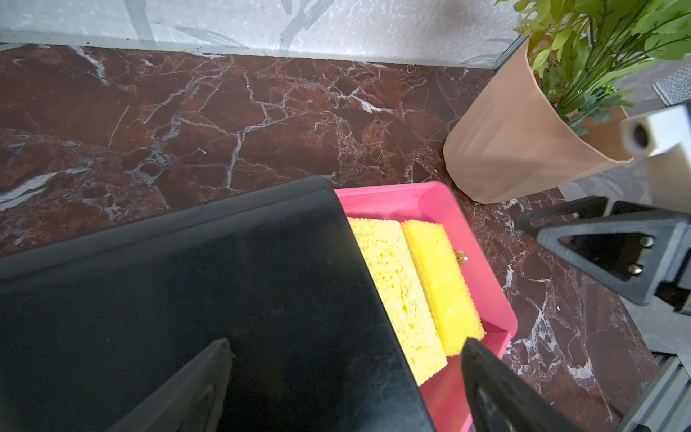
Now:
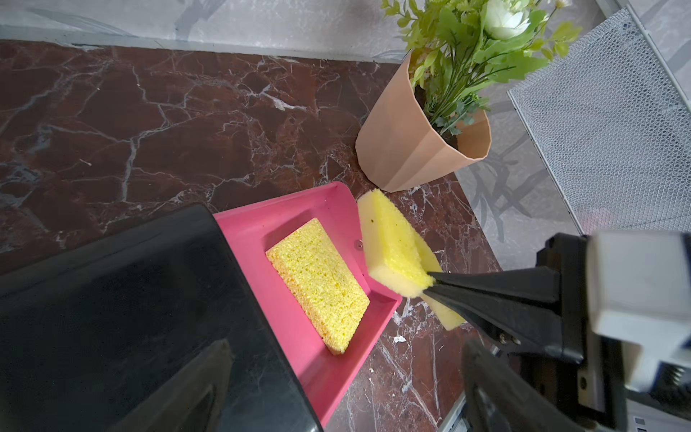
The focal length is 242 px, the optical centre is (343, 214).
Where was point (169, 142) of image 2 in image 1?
[268, 137]
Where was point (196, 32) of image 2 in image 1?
[297, 42]
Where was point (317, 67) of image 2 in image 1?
[404, 72]
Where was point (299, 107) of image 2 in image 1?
[386, 110]
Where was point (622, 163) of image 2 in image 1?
out of view
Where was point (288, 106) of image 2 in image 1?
[375, 108]
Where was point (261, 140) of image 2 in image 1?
[348, 140]
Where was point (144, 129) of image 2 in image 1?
[249, 124]
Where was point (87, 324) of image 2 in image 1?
[214, 281]
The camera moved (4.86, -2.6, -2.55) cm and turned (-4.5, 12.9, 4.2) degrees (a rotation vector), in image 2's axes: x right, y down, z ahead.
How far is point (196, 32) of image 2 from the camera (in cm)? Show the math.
Match in image 1: (297, 42)
Lens distortion: small, but non-square pixels can throw off triangulation
Depth by eye ≈ 40.8 cm
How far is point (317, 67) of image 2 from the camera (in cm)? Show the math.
Match in image 1: (404, 72)
Lens distortion: small, but non-square pixels can throw off triangulation
Depth by eye ≈ 52.7 cm
